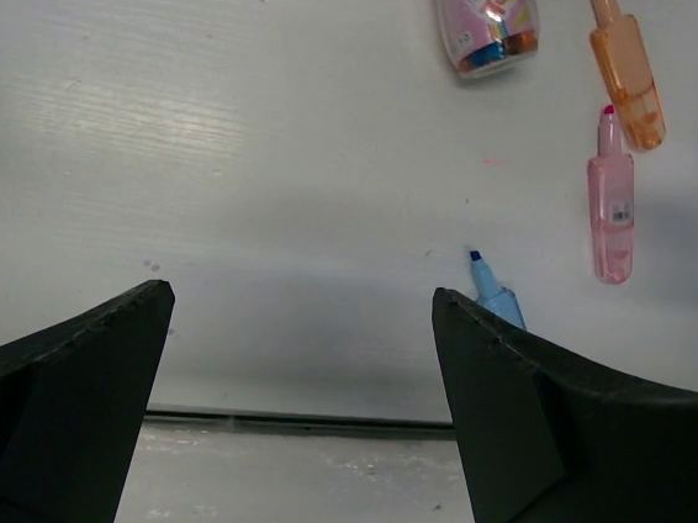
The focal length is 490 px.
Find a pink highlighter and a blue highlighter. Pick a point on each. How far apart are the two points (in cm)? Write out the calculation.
Pink highlighter: pixel (609, 170), depth ≈ 30.2 cm
Blue highlighter: pixel (495, 299), depth ≈ 30.0 cm
Offset in the image plane ≈ 10.9 cm
Depth offset = 30.2 − 30.0 = 0.2 cm
Straight-line distance = √(offset in the image plane² + depth offset²) = √(10.9² + 0.2²) = 10.9 cm
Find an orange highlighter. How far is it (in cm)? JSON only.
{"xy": [618, 43], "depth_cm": 29.1}
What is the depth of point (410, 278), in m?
0.30
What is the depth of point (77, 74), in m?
0.26
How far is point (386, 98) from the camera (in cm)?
28.4
